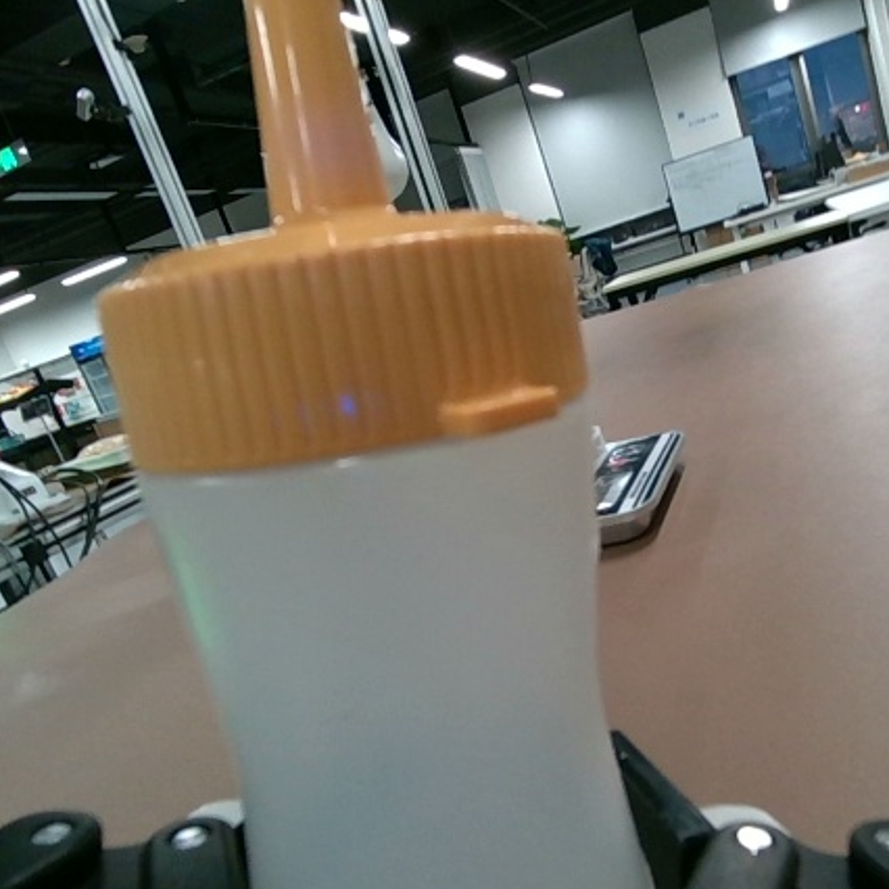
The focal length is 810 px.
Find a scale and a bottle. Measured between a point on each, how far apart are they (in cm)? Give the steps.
Scale: at (635, 483), depth ≈ 45.7 cm
Bottle: at (420, 650), depth ≈ 8.4 cm
Offset across the image ≈ 5.9 cm
Depth offset = 45.7 - 8.4 = 37.3 cm
Total distance = sqrt(offset across the image^2 + depth offset^2) = sqrt(5.9^2 + 37.3^2) = 37.8 cm
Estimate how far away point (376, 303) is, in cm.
7.8
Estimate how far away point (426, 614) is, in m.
0.084
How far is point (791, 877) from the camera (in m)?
0.102
